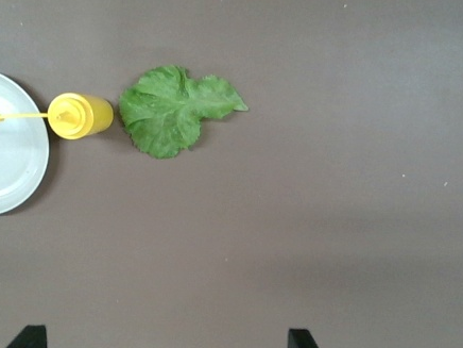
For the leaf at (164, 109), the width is 14.0 cm.
